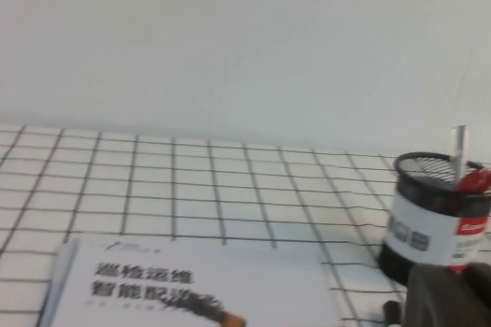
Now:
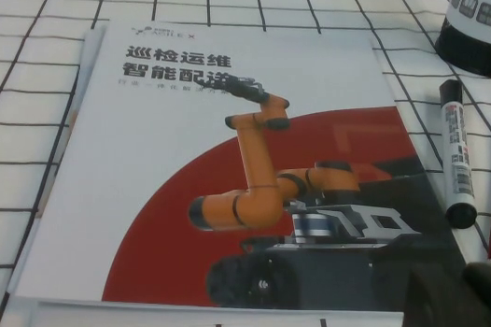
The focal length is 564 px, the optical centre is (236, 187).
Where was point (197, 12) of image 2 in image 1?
[163, 223]
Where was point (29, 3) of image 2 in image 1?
[7, 214]
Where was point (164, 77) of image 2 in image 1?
[130, 295]
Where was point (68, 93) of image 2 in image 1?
[38, 312]
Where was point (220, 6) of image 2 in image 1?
[185, 216]
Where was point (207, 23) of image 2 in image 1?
[173, 235]
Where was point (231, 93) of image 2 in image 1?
[193, 312]
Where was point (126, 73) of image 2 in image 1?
[94, 292]
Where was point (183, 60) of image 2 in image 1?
[148, 276]
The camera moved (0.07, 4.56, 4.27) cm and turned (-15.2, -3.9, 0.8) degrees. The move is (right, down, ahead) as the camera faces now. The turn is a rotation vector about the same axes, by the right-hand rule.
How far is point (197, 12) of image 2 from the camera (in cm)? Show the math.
Same point in image 1: (163, 223)
Lens distortion: small
Corrected for the turn = (163, 223) rotated by (15.2, 3.9, -0.8) degrees = (200, 73)
Disparity in y = 73 - 12 = 61 px
Pixels from centre = 73 - 187 = -114 px
Depth = (focal length * move down - pixels from centre * move ahead) / disparity = (564 * 4.56 - (-114) * 4.27) / 61 = (2571.84 - (-486.78)) / 61 = 3058.62 / 61 = 50.1 cm
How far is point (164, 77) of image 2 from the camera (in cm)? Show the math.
Same point in image 1: (130, 295)
Lens distortion: small
Corrected for the turn = (130, 295) rotated by (15.2, 3.9, -0.8) degrees = (171, 145)
Disparity in y = 145 - 77 = 68 px
Pixels from centre = 145 - 187 = -42 px
Depth = (focal length * move down - pixels from centre * move ahead) / disparity = (564 * 4.56 - (-42) * 4.27) / 68 = (2571.84 - (-179.34)) / 68 = 2751.18 / 68 = 40.5 cm
